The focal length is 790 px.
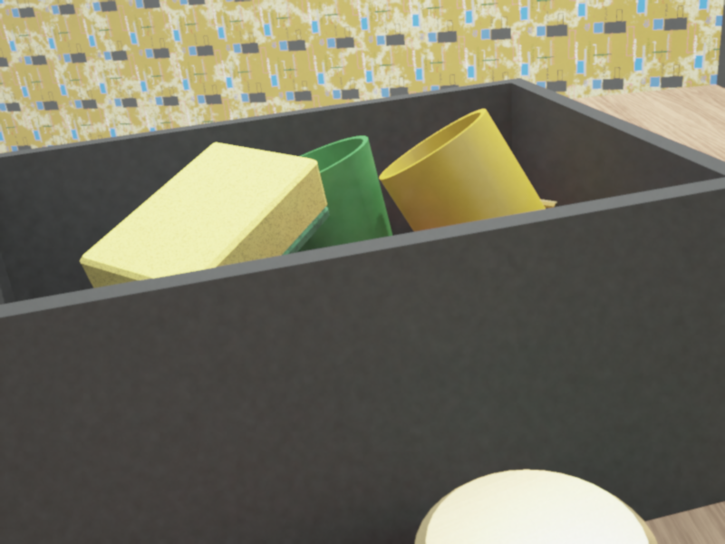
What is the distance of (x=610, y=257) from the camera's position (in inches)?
12.88

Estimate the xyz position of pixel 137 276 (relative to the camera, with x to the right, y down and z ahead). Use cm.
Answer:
(-9.8, 0.2, 34.5)

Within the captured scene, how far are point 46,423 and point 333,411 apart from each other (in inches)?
4.37

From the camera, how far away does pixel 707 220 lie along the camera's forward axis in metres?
0.331

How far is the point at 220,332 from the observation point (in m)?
0.300

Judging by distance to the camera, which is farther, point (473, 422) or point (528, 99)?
point (528, 99)

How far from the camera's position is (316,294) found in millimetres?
303

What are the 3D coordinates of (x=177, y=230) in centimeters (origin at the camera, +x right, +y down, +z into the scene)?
(-8.6, -1.9, 36.5)

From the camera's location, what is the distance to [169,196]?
0.389 metres

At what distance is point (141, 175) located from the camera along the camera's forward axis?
0.518m

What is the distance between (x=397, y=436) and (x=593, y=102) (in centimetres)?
94.7

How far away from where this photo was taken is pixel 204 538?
13.22 inches

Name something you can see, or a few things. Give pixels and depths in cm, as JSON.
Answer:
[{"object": "sponge", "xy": [215, 217], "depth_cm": 36.8}]

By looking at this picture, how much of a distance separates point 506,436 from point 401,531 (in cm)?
6.5

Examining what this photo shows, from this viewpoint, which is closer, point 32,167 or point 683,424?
point 683,424

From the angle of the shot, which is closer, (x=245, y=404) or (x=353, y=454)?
(x=245, y=404)

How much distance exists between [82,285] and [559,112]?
33.4cm

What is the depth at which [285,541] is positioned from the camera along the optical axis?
34.6cm
